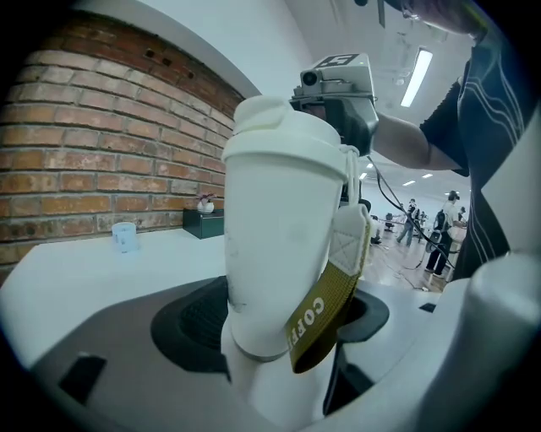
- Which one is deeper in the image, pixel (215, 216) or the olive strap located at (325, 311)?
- Pixel (215, 216)
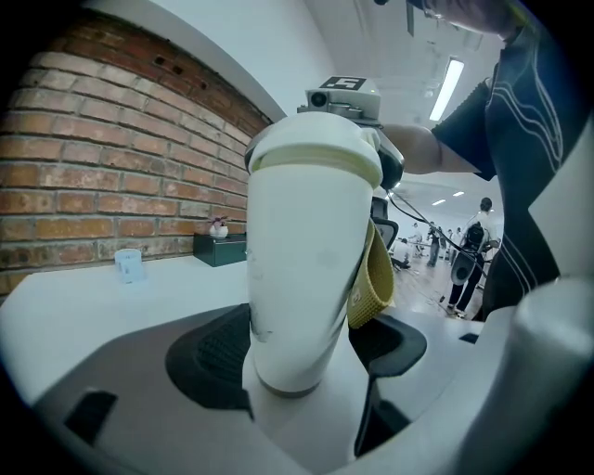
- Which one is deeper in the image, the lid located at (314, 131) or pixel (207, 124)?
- Pixel (207, 124)
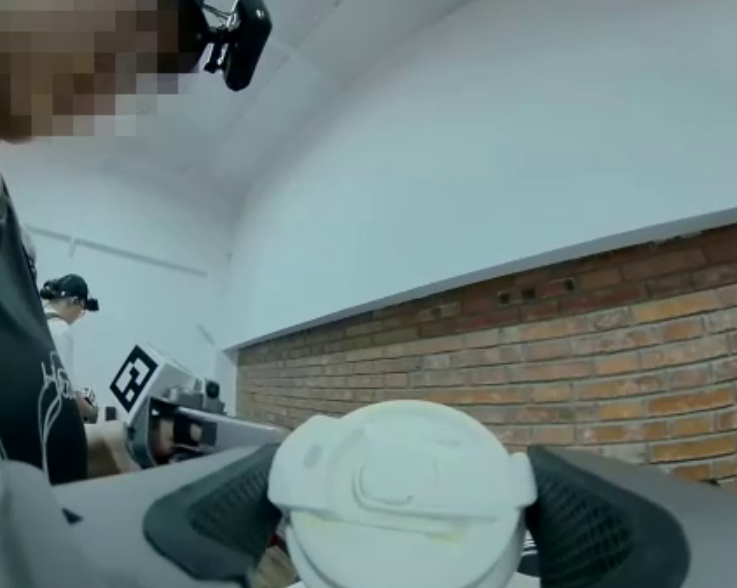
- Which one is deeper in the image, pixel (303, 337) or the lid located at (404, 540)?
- Pixel (303, 337)
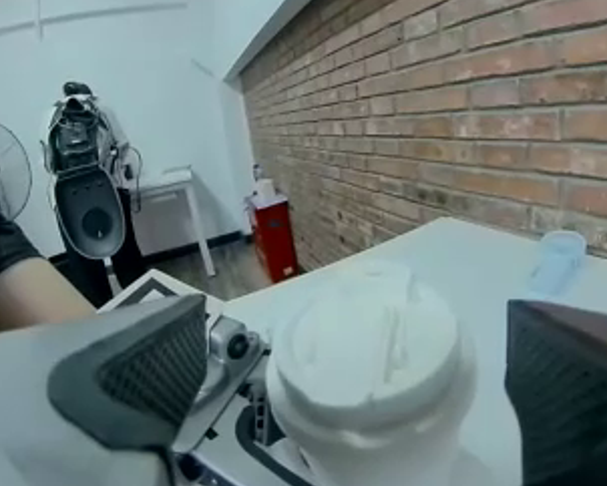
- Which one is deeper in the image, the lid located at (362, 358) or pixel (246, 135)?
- Pixel (246, 135)
